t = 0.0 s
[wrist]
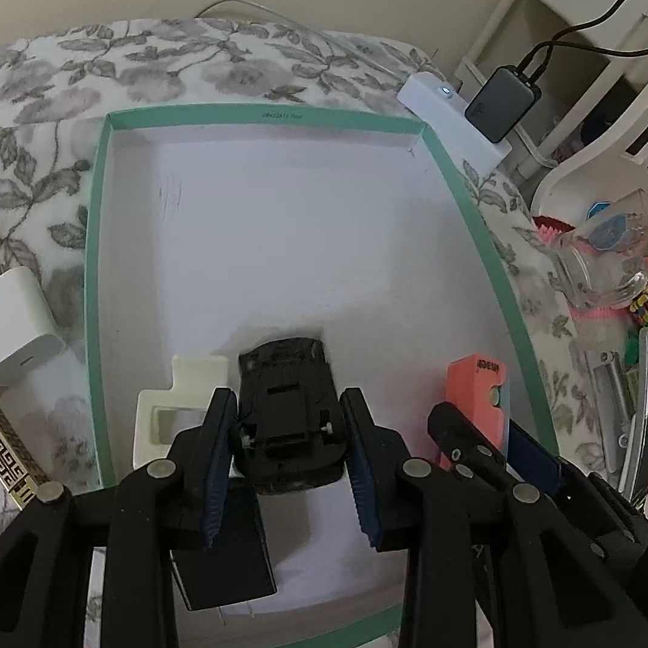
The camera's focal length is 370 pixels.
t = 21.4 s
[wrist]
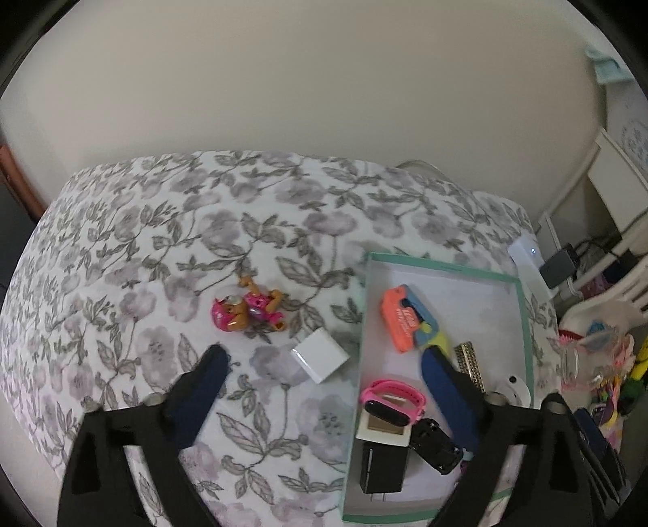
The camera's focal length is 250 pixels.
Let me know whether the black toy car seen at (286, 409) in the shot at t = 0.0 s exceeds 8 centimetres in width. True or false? False.
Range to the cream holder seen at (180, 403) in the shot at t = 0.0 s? Roughly 14.1 centimetres.
